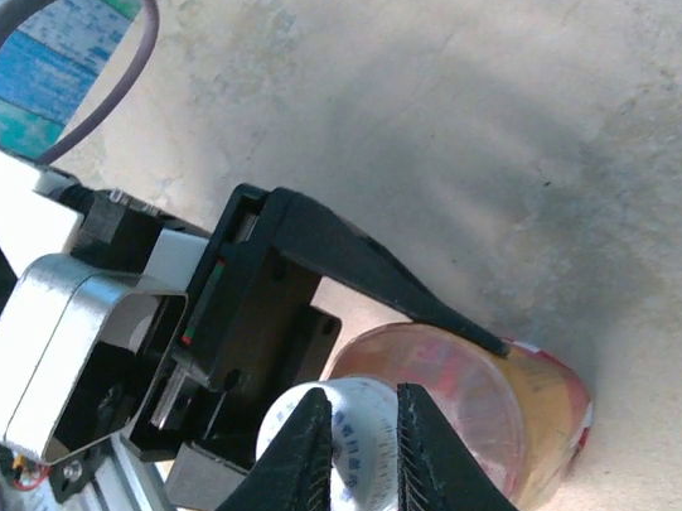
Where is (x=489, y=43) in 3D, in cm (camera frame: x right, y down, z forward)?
(9.5, -13.6, 30.9)

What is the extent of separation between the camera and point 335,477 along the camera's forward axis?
0.319ft

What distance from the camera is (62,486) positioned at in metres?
0.421

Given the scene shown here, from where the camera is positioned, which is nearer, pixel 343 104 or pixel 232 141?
pixel 343 104

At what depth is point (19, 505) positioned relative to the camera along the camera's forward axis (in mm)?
461

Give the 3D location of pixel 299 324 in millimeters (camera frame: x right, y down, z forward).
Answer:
(-16, 28, 199)

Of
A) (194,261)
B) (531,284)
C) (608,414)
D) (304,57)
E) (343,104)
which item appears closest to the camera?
(194,261)

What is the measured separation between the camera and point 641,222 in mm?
243

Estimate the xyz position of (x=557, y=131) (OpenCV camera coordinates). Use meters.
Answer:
(0.123, -0.070, 0.274)

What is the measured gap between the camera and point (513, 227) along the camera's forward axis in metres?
0.277

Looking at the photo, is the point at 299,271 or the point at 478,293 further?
the point at 478,293

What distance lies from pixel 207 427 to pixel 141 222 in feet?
0.269

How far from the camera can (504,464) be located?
125mm

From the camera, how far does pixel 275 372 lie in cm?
19.5

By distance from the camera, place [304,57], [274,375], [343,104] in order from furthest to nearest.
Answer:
1. [304,57]
2. [343,104]
3. [274,375]

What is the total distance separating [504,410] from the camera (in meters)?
0.128

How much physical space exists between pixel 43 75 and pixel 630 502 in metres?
0.688

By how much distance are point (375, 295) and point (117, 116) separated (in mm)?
470

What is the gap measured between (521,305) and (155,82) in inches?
16.51

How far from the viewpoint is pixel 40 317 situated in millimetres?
107

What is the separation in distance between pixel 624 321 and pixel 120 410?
0.224 metres

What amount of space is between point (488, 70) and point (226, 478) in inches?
10.73

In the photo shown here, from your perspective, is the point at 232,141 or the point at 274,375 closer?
the point at 274,375
